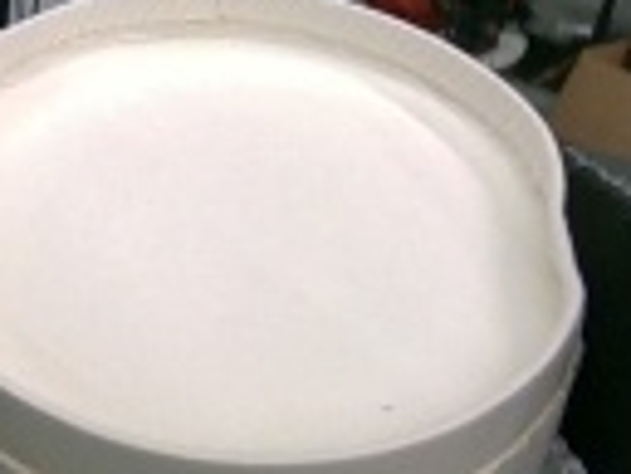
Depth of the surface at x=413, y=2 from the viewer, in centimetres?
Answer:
The surface at x=413, y=2 lies at roughly 306.4 centimetres from the camera.
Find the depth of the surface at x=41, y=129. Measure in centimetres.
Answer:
Measured from the camera, the surface at x=41, y=129 is 9.8 centimetres away.
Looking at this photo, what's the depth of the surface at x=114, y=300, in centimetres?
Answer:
The depth of the surface at x=114, y=300 is 8.5 centimetres.
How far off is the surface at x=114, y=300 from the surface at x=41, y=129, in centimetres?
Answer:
The surface at x=41, y=129 and the surface at x=114, y=300 are 2.2 centimetres apart.
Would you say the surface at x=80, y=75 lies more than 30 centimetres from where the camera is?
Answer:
No
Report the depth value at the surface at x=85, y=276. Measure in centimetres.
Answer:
The distance from the camera to the surface at x=85, y=276 is 8.7 centimetres.
